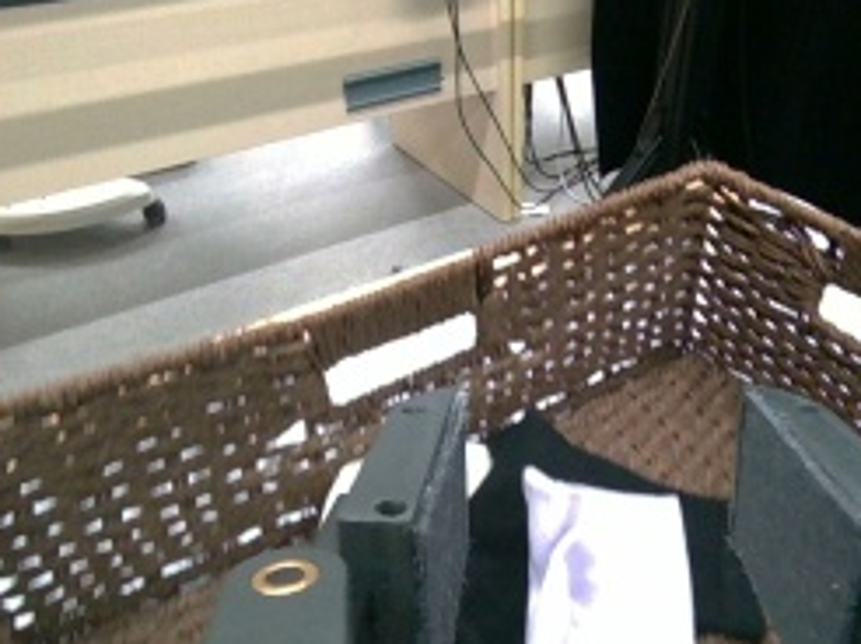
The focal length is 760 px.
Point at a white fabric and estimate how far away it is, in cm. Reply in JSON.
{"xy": [610, 628], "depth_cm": 29.0}
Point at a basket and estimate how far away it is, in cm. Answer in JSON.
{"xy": [64, 505], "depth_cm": 28.5}
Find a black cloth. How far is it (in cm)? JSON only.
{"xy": [526, 446], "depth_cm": 33.7}
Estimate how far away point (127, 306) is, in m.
1.568
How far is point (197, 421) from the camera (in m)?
0.301
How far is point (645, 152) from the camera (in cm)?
153.9
